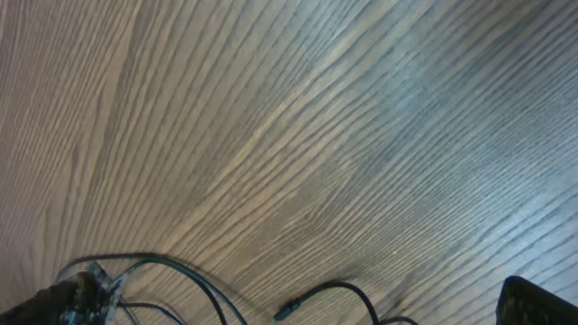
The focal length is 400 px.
**Question:** camera-to-point at x=23, y=225 minus camera-to-point at x=92, y=9?
**Answer:** ~16.4 centimeters

**Question:** Where along the depth axis is the point at x=519, y=157, counting from the camera?
**Answer:** ~24.1 centimeters

**Question:** Of the point at x=78, y=153 and the point at x=479, y=56, is the latter farther from the camera? True or false?
**Answer:** false

**Question:** How much further away from here is the point at x=120, y=187 than the point at x=339, y=222?
**Answer:** ~6.7 centimeters

